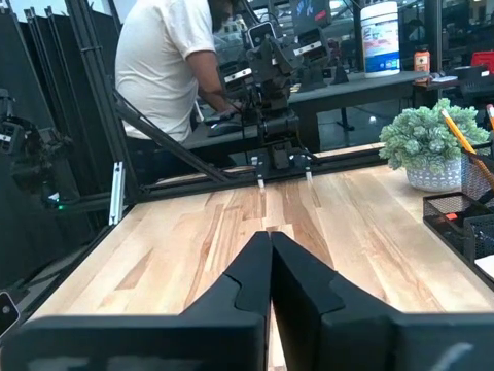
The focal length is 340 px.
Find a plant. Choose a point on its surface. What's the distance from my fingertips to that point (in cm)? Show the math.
Where the fingertips would meet: at (273, 244), depth ≈ 10.9 cm
Plant: at (422, 144), depth ≈ 50.2 cm
Forward = object depth - fingertip depth = 50.2 - 10.9 = 39.3 cm
Right of the fingertips ≈ 26.2 cm
Down from the fingertips ≈ -8.2 cm
Distance = sqrt(forward^2 + right^2 + down^2) = sqrt(39.3^2 + 26.2^2 + (-8.2)^2) = 47.9 cm
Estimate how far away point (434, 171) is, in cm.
50.7
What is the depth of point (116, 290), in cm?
45.7
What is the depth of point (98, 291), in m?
0.463
